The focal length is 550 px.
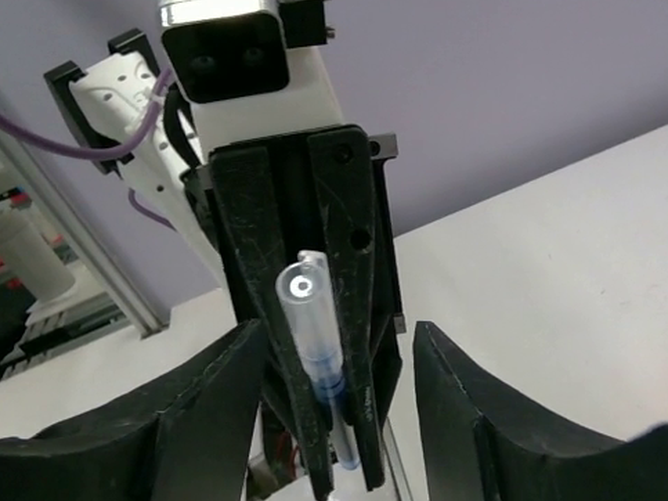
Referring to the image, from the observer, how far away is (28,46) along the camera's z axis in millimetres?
646

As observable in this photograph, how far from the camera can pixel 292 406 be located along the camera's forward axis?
0.620ft

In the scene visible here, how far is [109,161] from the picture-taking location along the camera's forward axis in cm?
51.9

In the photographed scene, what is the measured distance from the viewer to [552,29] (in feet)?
2.41

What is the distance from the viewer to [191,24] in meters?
0.18

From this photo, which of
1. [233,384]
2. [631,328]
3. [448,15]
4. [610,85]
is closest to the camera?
[233,384]

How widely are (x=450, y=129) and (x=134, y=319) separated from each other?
547 mm

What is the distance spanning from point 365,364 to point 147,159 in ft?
1.16

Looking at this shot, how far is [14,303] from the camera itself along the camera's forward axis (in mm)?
1576

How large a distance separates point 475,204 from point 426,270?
19.2 cm

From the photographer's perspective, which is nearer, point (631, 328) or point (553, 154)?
point (631, 328)

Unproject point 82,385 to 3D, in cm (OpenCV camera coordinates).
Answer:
(-36.7, 19.7, 80.0)

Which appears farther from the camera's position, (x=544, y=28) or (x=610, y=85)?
(x=610, y=85)

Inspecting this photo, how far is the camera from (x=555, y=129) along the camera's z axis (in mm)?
810

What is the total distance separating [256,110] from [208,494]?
0.15 metres

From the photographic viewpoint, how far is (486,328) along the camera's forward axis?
59.5 cm

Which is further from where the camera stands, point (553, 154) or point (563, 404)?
point (553, 154)

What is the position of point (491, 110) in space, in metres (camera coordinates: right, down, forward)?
(0.228, -0.203, 0.779)

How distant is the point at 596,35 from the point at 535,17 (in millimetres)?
101

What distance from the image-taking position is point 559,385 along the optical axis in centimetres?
50.1

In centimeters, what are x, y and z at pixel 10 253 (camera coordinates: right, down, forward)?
(-60.1, 0.7, 102.8)

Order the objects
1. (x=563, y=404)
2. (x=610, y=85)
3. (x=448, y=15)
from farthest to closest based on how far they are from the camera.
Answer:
(x=610, y=85)
(x=448, y=15)
(x=563, y=404)

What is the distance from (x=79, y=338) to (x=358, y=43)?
26.78 inches
